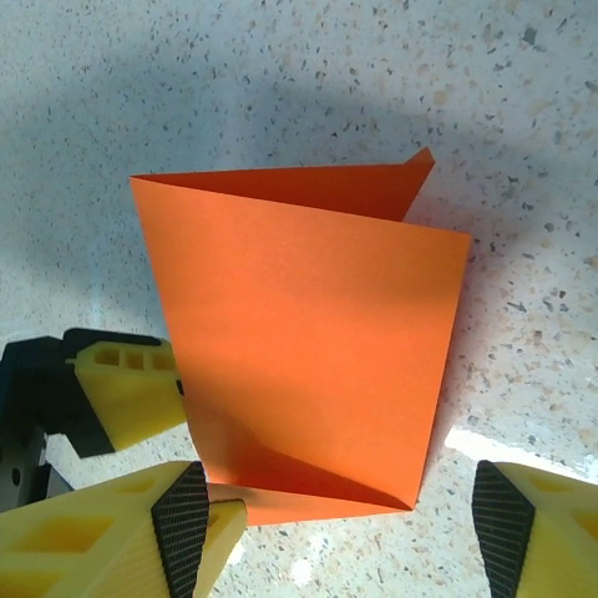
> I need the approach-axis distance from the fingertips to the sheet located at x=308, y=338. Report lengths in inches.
2.3
